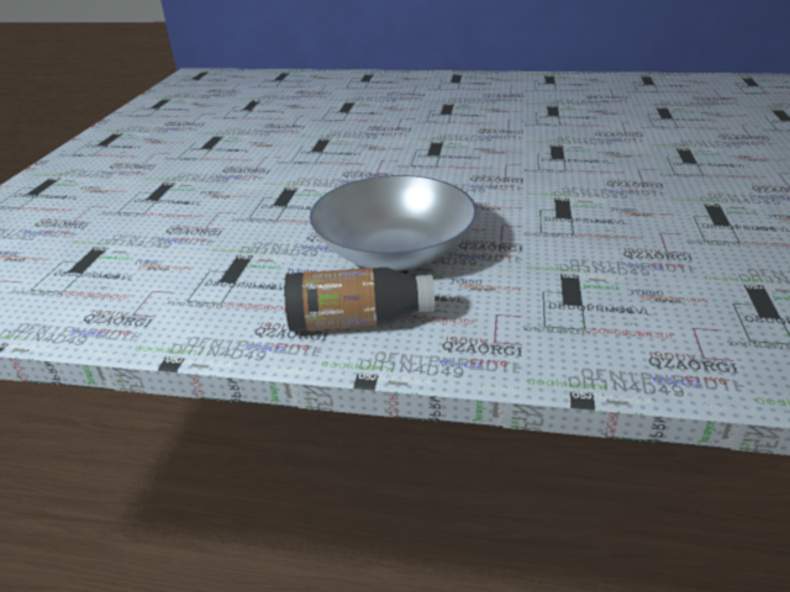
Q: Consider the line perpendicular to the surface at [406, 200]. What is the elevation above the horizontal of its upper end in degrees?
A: 39
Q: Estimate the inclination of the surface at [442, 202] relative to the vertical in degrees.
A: 35
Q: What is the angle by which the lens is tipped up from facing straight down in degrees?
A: 55
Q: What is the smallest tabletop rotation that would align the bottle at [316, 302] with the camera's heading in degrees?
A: 88
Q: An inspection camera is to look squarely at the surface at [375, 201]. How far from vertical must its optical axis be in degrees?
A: 51
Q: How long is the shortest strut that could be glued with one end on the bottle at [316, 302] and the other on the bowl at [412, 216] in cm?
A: 1.5
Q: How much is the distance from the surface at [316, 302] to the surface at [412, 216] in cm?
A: 20.6
